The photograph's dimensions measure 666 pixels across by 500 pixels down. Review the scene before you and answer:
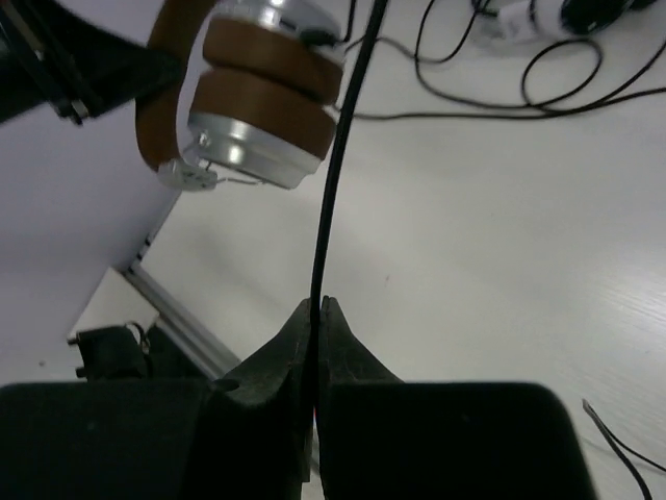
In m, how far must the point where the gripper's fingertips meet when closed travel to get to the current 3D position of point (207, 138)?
0.121

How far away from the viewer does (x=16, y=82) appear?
0.263 metres

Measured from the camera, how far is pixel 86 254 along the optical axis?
701 mm

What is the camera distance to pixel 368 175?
532mm

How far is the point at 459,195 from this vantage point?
46.2 cm

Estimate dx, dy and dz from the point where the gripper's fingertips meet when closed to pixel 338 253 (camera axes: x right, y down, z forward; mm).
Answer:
(10, -19, 367)

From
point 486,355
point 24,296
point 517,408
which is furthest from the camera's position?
point 24,296

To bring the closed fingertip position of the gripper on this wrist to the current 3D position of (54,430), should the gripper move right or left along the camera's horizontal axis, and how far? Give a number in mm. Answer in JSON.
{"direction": "left", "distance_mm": 16}

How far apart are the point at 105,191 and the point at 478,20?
612 mm

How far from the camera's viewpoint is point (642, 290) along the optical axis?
352 millimetres

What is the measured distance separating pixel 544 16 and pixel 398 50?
0.670 ft

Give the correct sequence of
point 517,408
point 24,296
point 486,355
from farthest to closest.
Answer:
point 24,296
point 486,355
point 517,408

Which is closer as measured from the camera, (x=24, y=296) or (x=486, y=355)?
(x=486, y=355)

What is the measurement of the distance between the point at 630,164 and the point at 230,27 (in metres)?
0.380

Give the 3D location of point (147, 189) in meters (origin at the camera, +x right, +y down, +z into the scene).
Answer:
(-0.336, -0.114, 0.731)

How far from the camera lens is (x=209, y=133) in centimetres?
21.5

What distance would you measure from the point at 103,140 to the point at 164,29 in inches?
15.98

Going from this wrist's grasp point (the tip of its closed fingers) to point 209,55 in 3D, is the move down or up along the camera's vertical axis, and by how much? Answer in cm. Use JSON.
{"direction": "up", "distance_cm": 12.4}

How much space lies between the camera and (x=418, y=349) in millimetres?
430

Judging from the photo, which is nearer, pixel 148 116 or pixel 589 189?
pixel 148 116

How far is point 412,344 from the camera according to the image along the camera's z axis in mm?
435

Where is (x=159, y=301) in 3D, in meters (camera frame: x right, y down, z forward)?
(-0.280, 0.077, 0.654)

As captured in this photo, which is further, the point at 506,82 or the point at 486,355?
the point at 506,82

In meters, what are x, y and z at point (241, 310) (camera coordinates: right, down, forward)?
(-0.128, 0.079, 0.564)

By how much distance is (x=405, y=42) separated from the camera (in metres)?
0.570

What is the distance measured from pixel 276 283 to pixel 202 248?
166 mm

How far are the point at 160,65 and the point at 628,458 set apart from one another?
0.483m
